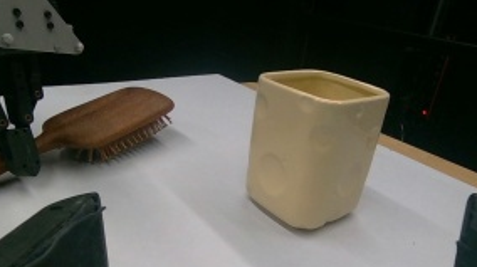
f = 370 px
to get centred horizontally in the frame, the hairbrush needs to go right.
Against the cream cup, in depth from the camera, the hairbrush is farther.
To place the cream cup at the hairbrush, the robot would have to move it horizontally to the left in the image.
